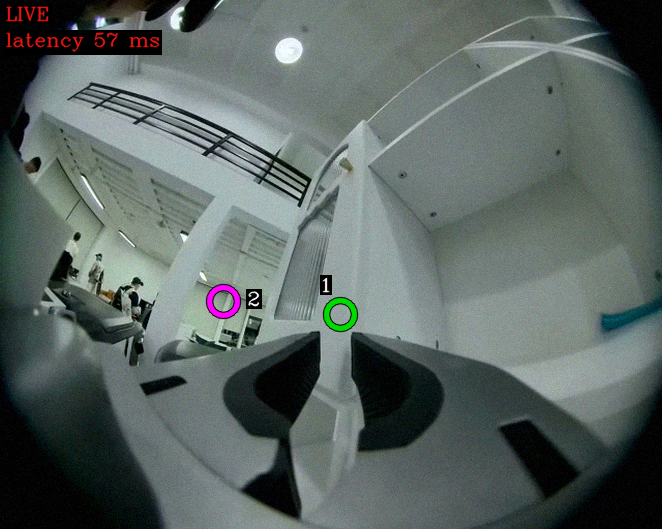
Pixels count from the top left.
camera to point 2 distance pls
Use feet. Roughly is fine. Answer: 15 feet
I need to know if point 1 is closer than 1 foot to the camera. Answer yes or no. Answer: yes
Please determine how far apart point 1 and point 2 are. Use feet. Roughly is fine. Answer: 20 feet
